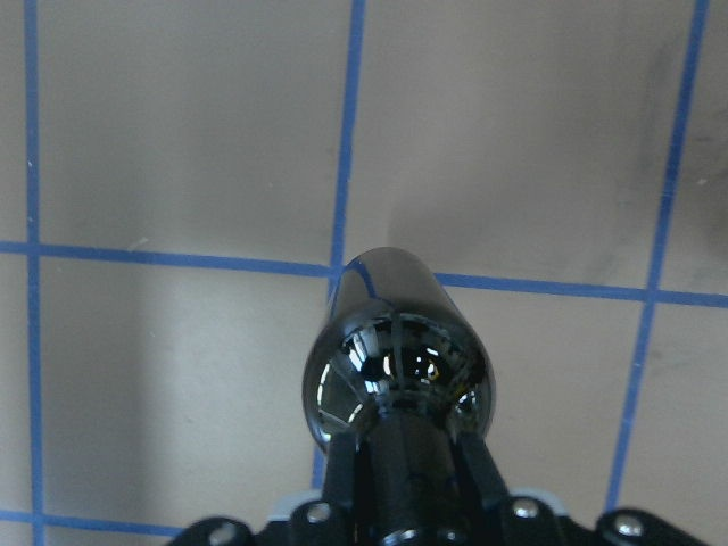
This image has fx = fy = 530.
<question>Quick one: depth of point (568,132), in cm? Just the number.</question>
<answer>38.8</answer>
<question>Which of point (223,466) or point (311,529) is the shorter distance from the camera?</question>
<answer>point (311,529)</answer>
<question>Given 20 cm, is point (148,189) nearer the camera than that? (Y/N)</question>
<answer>N</answer>
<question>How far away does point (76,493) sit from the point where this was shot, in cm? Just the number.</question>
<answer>44.8</answer>
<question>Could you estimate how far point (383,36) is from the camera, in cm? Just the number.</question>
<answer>38.1</answer>
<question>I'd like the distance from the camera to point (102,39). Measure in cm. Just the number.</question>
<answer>38.7</answer>
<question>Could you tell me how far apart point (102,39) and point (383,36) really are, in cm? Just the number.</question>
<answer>20.8</answer>
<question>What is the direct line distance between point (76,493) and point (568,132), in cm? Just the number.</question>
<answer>49.8</answer>
